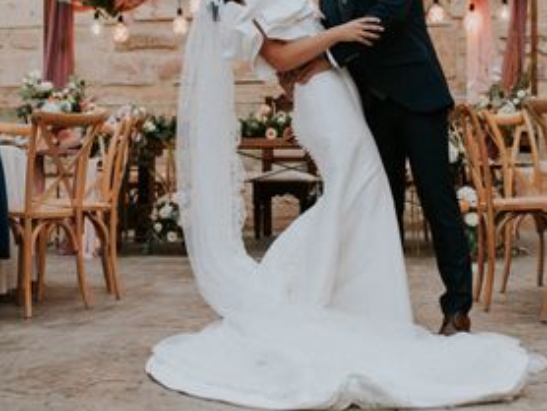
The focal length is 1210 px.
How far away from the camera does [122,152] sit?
20.0 ft

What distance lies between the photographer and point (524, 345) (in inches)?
177

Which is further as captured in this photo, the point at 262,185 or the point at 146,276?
the point at 262,185

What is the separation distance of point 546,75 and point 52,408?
23.7 ft

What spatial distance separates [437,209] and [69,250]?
4.65 metres

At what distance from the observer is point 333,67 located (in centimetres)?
427

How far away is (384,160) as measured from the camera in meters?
4.45

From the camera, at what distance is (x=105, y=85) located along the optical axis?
34.7 ft

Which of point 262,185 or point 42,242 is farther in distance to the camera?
point 262,185

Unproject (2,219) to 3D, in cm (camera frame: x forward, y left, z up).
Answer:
(550, 122, -6)

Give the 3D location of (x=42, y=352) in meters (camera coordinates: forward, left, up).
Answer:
(4.38, 0.82, -0.52)

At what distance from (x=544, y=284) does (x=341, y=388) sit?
128 inches

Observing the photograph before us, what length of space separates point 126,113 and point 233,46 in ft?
9.34

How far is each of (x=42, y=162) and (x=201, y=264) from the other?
3337 mm

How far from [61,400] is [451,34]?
23.9ft

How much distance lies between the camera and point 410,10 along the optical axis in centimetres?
426

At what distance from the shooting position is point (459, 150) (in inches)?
300

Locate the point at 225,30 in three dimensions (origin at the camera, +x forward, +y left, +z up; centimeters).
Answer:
(424, 17, 62)

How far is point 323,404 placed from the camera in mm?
3356

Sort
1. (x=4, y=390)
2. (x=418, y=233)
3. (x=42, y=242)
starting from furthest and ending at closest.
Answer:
(x=418, y=233) → (x=42, y=242) → (x=4, y=390)

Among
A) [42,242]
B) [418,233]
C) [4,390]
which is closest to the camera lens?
[4,390]

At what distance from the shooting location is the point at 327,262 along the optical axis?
13.4 feet

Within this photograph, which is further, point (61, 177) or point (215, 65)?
point (61, 177)
